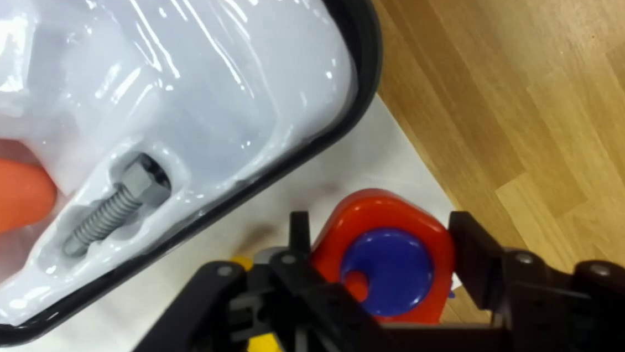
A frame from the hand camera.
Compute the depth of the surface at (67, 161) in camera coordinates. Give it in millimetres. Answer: 186 mm
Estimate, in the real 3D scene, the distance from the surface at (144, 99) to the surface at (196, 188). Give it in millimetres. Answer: 50 mm
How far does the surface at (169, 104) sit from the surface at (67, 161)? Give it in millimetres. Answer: 59 mm
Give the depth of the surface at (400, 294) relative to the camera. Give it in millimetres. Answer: 154 mm
